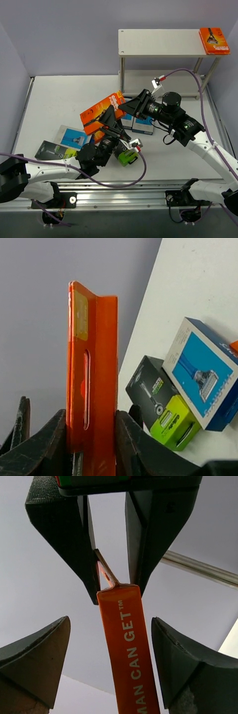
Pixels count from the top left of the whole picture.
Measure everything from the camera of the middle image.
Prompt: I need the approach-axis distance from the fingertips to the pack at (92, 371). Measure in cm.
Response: 1 cm

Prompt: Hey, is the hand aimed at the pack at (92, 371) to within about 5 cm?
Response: yes

